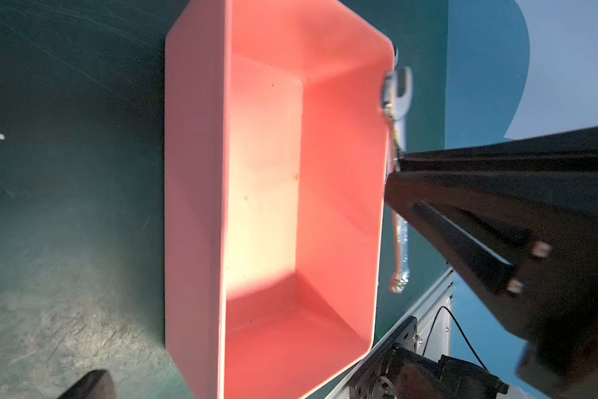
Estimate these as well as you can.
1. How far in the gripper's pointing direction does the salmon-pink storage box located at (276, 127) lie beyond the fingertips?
Around 19.3 cm to go.
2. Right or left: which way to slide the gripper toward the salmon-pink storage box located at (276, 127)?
Right, judging by the image.
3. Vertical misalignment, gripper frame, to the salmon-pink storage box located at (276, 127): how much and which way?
About 1.9 cm up.
